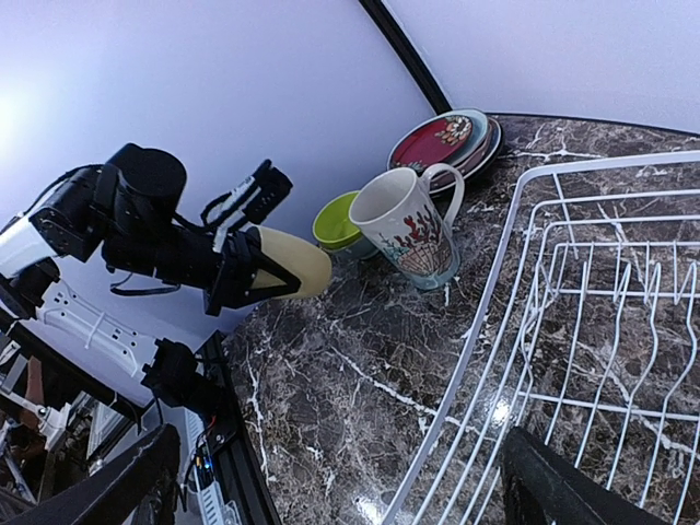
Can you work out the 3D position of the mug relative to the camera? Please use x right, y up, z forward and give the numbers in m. (0.058, 0.052, 0.387)
